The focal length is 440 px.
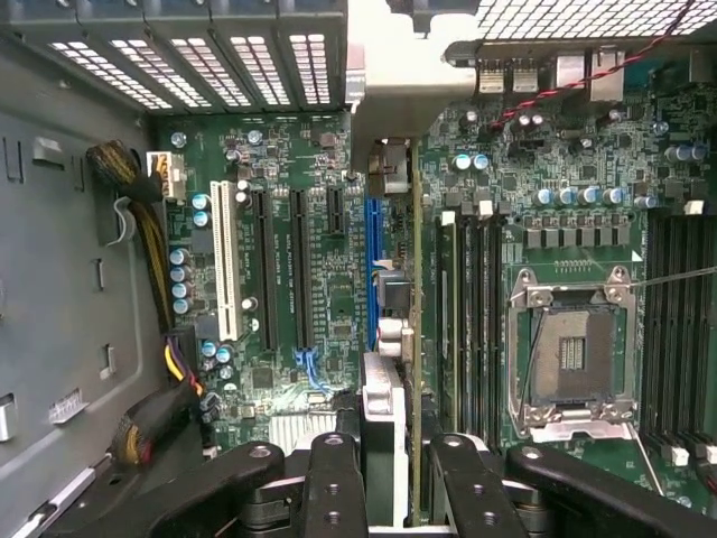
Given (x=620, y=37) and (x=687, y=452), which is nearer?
(x=620, y=37)

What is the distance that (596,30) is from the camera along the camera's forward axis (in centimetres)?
19.8

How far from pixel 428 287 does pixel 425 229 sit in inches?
1.31

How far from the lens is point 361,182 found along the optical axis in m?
0.25

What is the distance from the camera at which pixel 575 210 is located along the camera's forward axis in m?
0.25

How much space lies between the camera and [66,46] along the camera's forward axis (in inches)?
5.83

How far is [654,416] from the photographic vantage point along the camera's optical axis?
26.2cm

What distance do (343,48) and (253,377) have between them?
179 millimetres

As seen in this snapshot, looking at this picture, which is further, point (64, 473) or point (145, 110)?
point (145, 110)

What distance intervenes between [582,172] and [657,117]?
0.05 meters

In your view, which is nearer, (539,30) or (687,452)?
(539,30)

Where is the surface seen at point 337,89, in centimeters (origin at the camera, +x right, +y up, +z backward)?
(-0.9, 8.8, -20.8)

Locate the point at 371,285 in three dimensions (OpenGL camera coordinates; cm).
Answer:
(0.8, -0.6, -24.7)

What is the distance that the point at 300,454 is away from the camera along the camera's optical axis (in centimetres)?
11.0

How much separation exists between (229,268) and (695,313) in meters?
0.27

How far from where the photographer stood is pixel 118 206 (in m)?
0.20

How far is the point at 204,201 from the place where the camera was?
23.6 centimetres

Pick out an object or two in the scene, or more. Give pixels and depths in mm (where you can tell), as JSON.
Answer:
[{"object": "gpu", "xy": [394, 337]}, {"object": "open CPU socket", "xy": [571, 353], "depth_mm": 259}]
